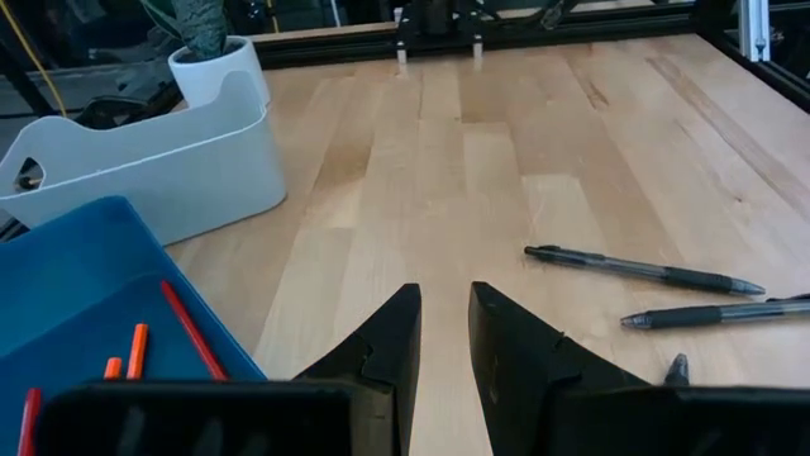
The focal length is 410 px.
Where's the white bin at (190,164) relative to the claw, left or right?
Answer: left
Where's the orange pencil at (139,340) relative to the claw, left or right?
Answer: left
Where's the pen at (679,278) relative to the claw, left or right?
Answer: right
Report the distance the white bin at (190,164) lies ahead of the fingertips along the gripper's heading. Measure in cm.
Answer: 20.2
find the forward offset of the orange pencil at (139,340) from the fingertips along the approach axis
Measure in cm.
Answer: 12.4
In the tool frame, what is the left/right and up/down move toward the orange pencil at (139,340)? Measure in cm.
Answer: left: 18.3, down: 9.9
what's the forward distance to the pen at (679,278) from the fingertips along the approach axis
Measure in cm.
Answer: 13.7
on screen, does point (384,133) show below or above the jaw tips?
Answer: above
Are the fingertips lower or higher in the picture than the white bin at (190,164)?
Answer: lower
